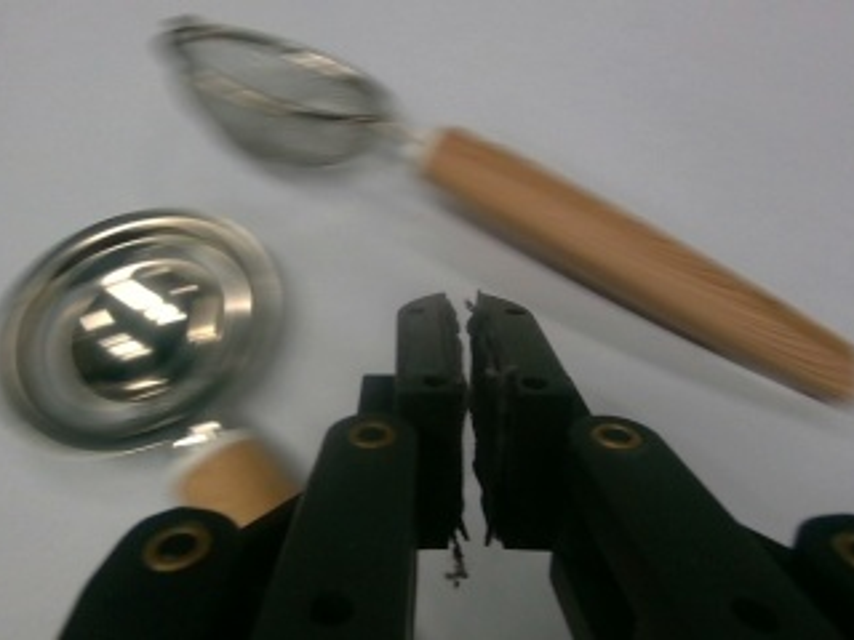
A vertical line starts at the photo's centre and slides sideways. To cross the wooden handle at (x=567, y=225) before reaching a side edge, which way should it slide, right or left?

right

In standard image coordinates, is the x value of the wooden handle greater than half the image width?

yes

